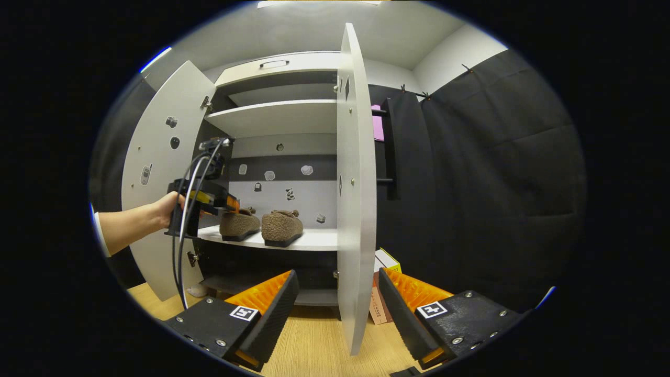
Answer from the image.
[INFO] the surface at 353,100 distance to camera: 17 centimetres
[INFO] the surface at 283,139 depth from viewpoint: 71 centimetres
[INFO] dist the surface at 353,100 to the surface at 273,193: 61 centimetres
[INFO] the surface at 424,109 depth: 96 centimetres
